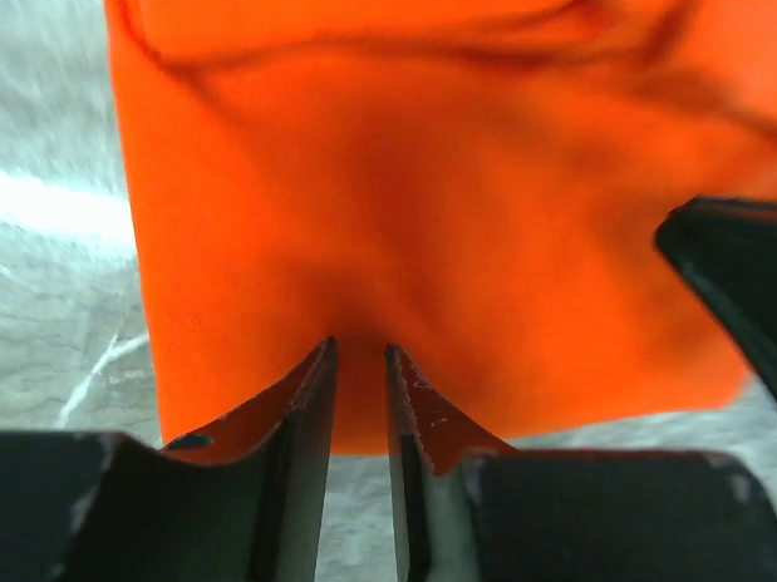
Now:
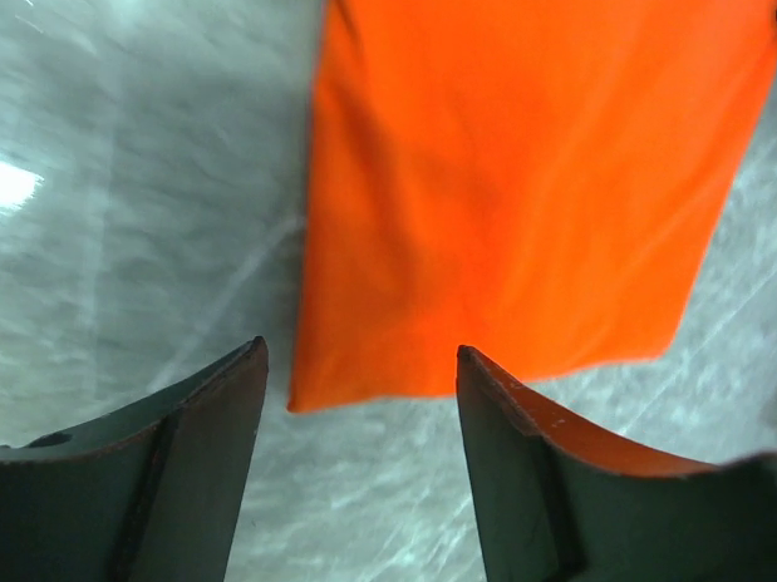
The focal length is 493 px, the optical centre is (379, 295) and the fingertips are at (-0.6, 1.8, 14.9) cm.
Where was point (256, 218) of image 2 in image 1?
[70, 348]
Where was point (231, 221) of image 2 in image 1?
[40, 354]
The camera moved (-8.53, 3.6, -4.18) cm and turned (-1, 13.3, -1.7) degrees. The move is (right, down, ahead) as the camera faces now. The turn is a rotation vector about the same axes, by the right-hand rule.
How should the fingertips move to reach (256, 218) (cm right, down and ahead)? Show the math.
In image 1: (70, 348)
Lens distortion: small
Without the rotation = (70, 348) rotated by (1, -13.3, 1.7) degrees = (-121, 336)
Shift in x = -121 - 256 = -377 px
Pixels from centre = -121 - 379 = -500 px
Depth = (focal length × move right - pixels from centre × move ahead) / shift = (493 × (-8.53) - (-500) × (-4.18)) / (-377) = (-4205.29 - 2090) / (-377) = -6295.29 / (-377) = 16.7 cm
Right of the camera = (x - centre x) × depth / focal length = (256 - 379) × 16.7 / 493 = -4.2 cm
Down from the camera = (y - centre y) × depth / focal length = (218 - 295) × 16.7 / 493 = -2.6 cm
Offset = (right, down, depth) - fingertips = (-4.2, -2.6, 16.7) - (-0.6, 1.8, 14.9) = (-3.6, -4.4, 1.8) cm
Would the fingertips close on that exact spot? no
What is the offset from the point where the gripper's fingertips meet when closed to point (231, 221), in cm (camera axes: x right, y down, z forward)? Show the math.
In image 1: (40, 354)
Lens distortion: small
Without the rotation = (40, 354) rotated by (1, -13.3, 1.7) degrees = (-166, 343)
Shift in x = -166 - 231 = -397 px
Pixels from centre = -166 - 379 = -545 px
Depth = (focal length × move right - pixels from centre × move ahead) / shift = (493 × (-8.53) - (-545) × (-4.18)) / (-397) = (-4205.29 - 2278.1) / (-397) = -6483.39 / (-397) = 16.3 cm
Right of the camera = (x - centre x) × depth / focal length = (231 - 379) × 16.3 / 493 = -4.9 cm
Down from the camera = (y - centre y) × depth / focal length = (221 - 295) × 16.3 / 493 = -2.4 cm
Offset = (right, down, depth) - fingertips = (-4.9, -2.4, 16.3) - (-0.6, 1.8, 14.9) = (-4.3, -4.2, 1.4) cm
Would the fingertips close on that exact spot? no
